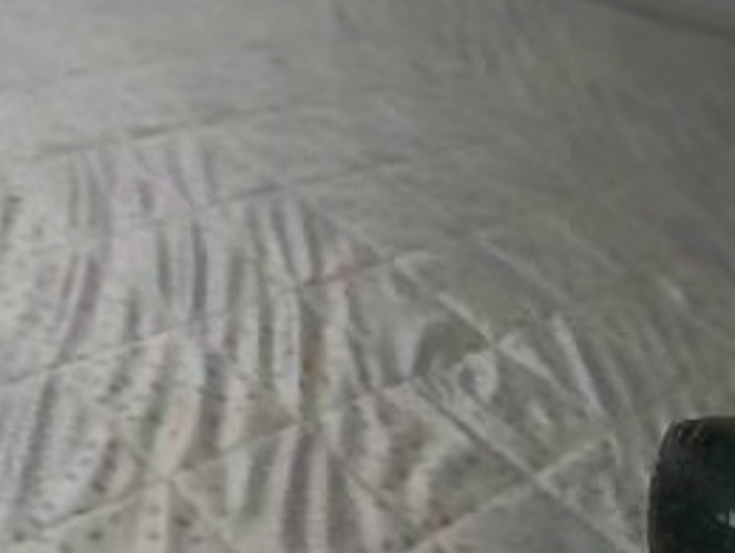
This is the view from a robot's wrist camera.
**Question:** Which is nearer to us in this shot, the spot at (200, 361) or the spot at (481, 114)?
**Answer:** The nearer one is the spot at (200, 361).

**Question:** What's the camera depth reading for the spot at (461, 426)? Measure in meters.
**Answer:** Depth: 0.665 m.

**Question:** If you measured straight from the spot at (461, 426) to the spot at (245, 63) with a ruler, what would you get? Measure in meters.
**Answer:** Looks like 0.428 m.

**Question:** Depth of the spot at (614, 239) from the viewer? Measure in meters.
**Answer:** About 0.930 m.

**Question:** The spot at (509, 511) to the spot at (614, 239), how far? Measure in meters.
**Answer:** My estimate is 0.365 m.

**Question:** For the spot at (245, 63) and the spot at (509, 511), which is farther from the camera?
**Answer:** The spot at (245, 63) is further.

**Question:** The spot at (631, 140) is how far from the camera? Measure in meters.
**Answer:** About 1.113 m from the camera.

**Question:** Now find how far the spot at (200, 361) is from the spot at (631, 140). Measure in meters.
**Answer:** Looks like 0.607 m.

